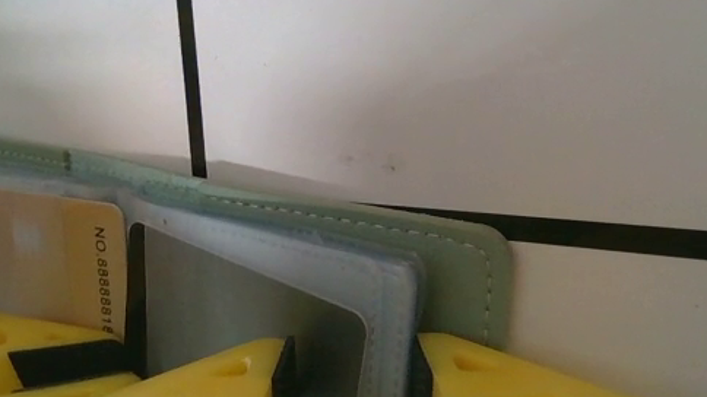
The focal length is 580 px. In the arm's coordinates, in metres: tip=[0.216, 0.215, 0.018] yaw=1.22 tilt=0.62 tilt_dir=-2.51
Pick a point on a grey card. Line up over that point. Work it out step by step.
Grey card: pixel (221, 301)
Spot straight below the gripper: (354, 363)
Error right in the image ≈ -0.031 m
Error up in the image ≈ 0.005 m
Image right, in the arm's axes = (cos(yaw), sin(yaw)) = (cos(1.22), sin(1.22)) = (0.344, 0.939)
Image up, in the arm's axes = (-sin(yaw), cos(yaw)) = (-0.939, 0.344)
Move = error right × image right + error up × image up = -0.031 × (0.344, 0.939) + 0.005 × (-0.939, 0.344) = (-0.015, -0.027) m
Target = tip + move = (0.216, 0.215) + (-0.015, -0.027) = (0.201, 0.188) m
Distance to move = √((-0.015)² + (-0.027)²) = 0.031 m
Lined up before the move (within 0.02 m)? 0.031 ≥ 0.02, so no
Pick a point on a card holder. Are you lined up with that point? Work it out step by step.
Card holder: pixel (456, 264)
Spot straight below the gripper: (354, 363)
Error right in the image ≈ 0.015 m
Error up in the image ≈ 0.017 m
Image right, in the arm's axes = (cos(yaw), sin(yaw)) = (cos(1.22), sin(1.22)) = (0.344, 0.939)
Image up, in the arm's axes = (-sin(yaw), cos(yaw)) = (-0.939, 0.344)
Move = error right × image right + error up × image up = 0.015 × (0.344, 0.939) + 0.017 × (-0.939, 0.344) = (-0.011, 0.020) m
Target = tip + move = (0.216, 0.215) + (-0.011, 0.020) = (0.205, 0.235) m
Distance to move = √((-0.011)² + 0.020²) = 0.023 m
Lined up (within 0.02 m)? 0.023 ≥ 0.02, so no
